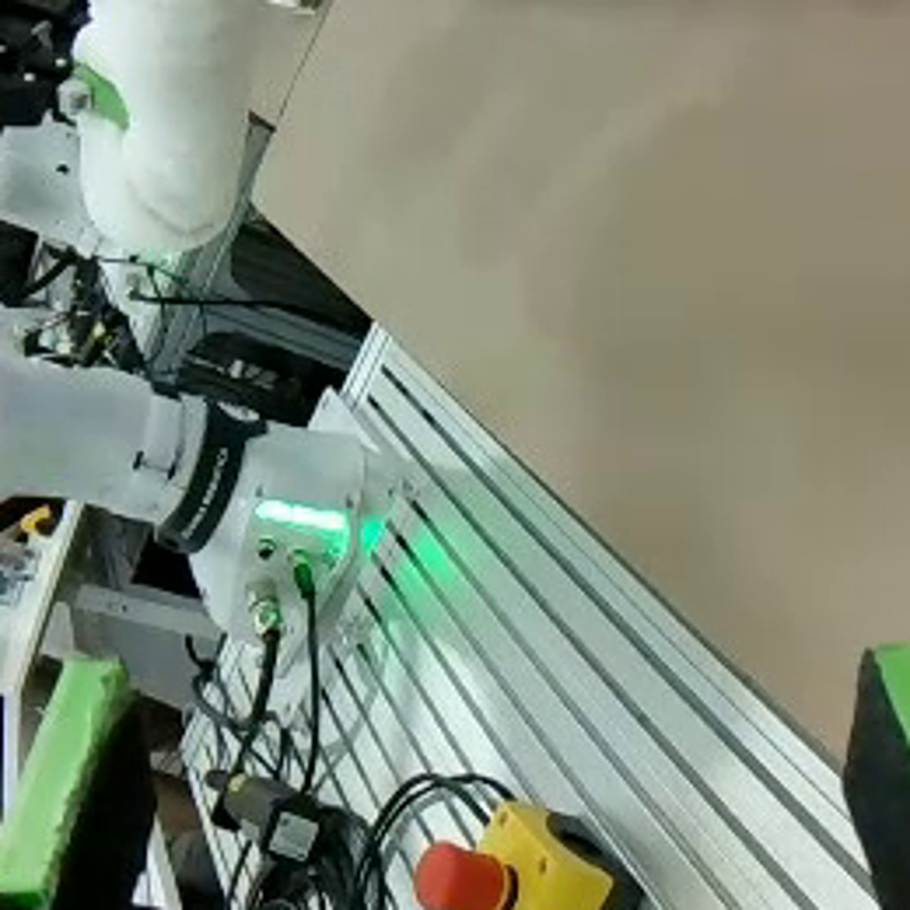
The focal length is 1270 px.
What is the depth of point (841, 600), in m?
0.385
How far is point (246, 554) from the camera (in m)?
0.996
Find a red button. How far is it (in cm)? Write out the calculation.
Pixel: (460, 883)
Endpoints: (414, 876), (512, 887)
Span in the image = √((512 - 414)² + (887 - 876)²) = 99 px
Physical span ≈ 5.0 cm
Depth = focal length × physical span / span in the image = 1270 × 5.0 / 99 = 64.1 cm
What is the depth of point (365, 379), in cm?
113.1
